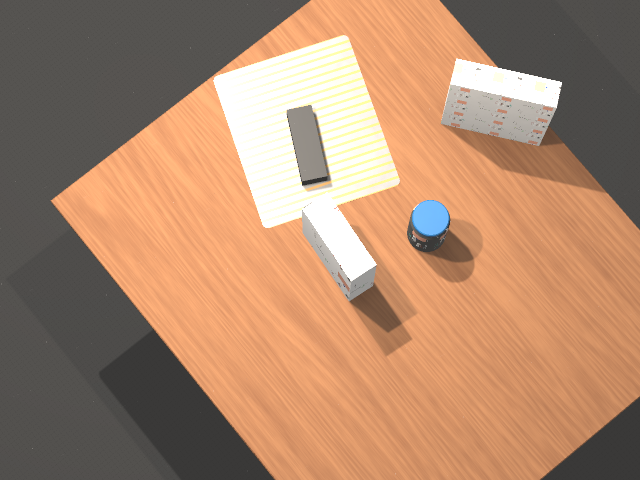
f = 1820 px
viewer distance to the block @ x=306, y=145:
375 cm
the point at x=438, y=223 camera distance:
360 cm
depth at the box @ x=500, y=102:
357 cm
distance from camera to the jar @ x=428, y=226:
360 cm
